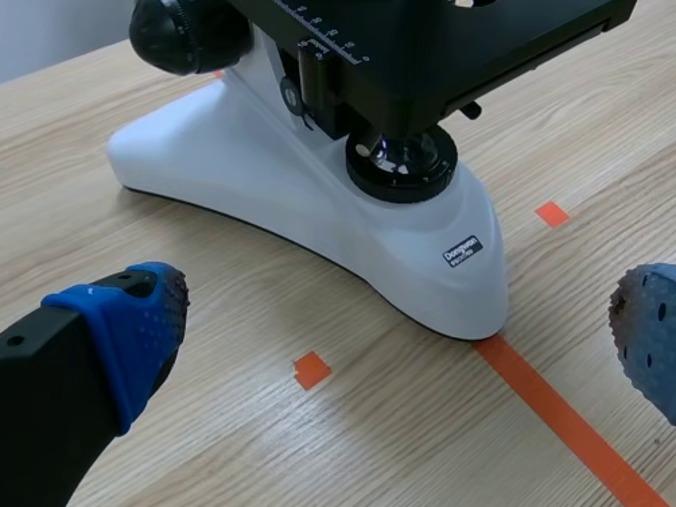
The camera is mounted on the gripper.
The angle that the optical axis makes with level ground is 53 deg.
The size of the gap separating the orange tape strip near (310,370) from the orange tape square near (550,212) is 19.7 centimetres.
